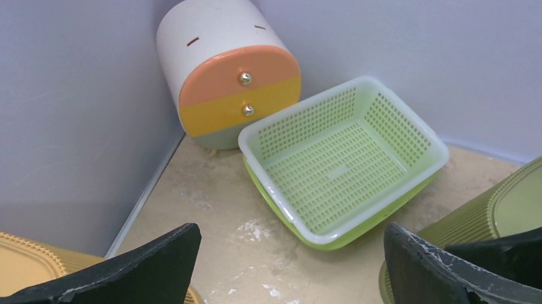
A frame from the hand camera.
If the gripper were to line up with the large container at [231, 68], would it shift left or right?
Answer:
Left.
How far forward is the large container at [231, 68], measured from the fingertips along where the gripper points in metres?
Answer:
About 0.374 metres.
